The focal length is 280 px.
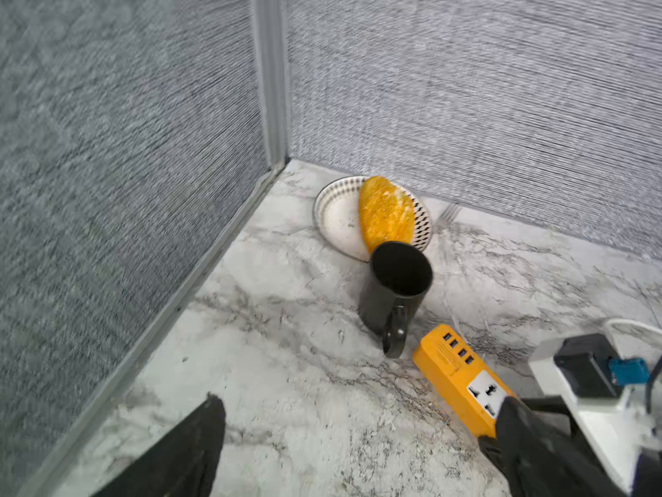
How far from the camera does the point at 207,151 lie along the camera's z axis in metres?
0.44

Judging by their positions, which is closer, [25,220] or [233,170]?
[25,220]

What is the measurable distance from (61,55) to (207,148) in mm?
185

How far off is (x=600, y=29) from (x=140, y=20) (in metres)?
0.61

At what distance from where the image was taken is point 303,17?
0.49m

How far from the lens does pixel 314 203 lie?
46.6 centimetres

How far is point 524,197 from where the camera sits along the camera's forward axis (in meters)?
0.56

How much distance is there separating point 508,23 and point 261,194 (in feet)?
1.55

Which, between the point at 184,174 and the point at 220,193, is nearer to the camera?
the point at 184,174

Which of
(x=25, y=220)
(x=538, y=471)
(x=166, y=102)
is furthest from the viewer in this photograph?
(x=166, y=102)

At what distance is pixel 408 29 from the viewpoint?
1.490 feet

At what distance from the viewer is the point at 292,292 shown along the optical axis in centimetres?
38.6

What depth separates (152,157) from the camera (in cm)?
36.5

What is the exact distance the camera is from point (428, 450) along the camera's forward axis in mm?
282

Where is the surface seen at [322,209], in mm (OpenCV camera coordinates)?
(-11, -60, 472)

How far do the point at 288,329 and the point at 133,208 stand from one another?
231mm

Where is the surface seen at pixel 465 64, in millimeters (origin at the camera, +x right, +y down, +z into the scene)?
(232, -294, 462)

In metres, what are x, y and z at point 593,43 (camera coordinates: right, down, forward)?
(0.404, -0.296, 0.397)

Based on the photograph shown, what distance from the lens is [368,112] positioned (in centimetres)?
55.3

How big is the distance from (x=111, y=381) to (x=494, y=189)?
0.68 m

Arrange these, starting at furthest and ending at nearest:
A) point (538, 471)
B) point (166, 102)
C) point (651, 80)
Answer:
point (651, 80), point (166, 102), point (538, 471)

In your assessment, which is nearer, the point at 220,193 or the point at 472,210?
the point at 220,193

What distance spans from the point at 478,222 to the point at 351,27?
39.6cm
